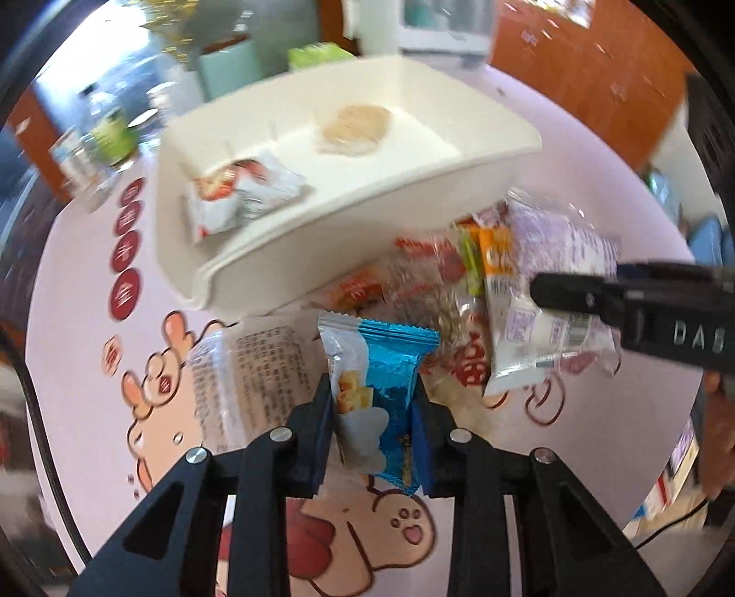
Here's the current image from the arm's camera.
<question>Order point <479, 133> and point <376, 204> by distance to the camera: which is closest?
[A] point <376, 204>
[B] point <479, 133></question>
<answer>[A] point <376, 204></answer>
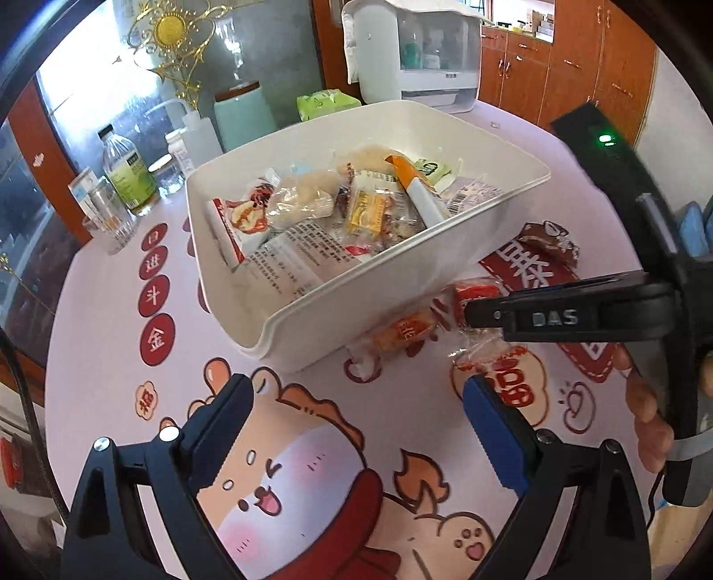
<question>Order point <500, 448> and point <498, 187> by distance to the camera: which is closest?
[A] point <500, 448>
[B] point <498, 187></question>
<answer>[A] point <500, 448></answer>
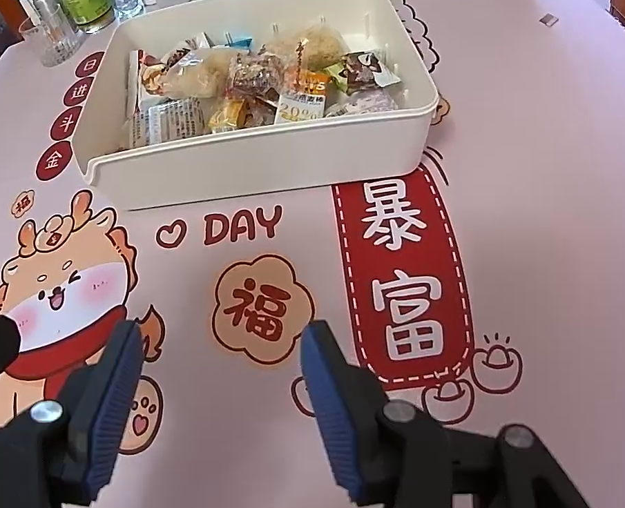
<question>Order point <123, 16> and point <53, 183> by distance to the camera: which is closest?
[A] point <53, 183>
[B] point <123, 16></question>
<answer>[A] point <53, 183></answer>
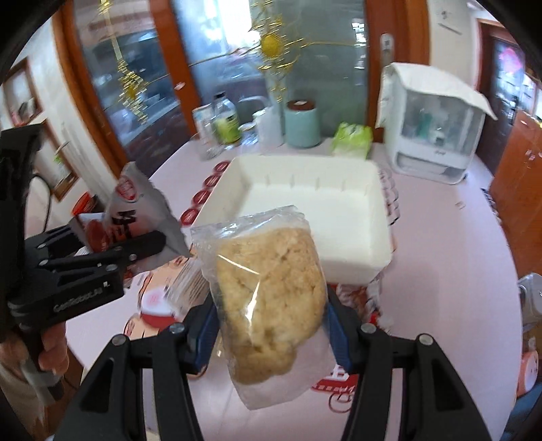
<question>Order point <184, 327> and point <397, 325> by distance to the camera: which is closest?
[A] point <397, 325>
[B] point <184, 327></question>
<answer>[B] point <184, 327></answer>
